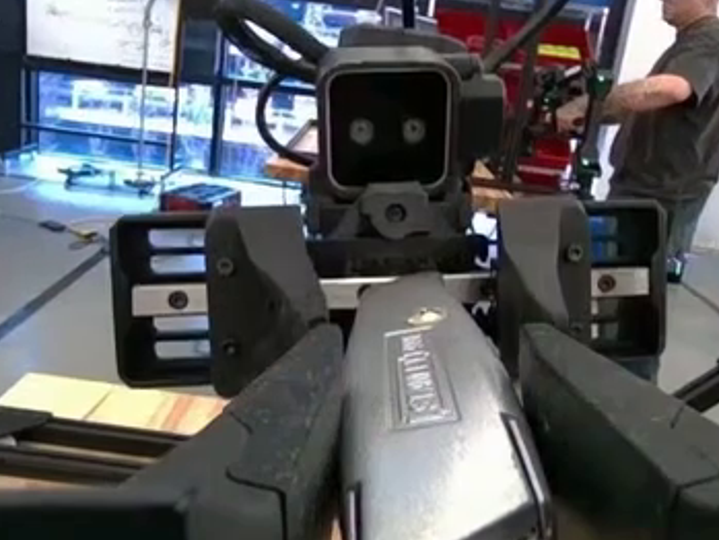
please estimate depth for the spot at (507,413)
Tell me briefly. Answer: 0.091 metres or so.
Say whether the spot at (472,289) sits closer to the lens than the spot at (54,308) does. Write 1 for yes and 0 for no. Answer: 1
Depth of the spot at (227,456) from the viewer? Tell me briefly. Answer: Depth: 0.064 metres.
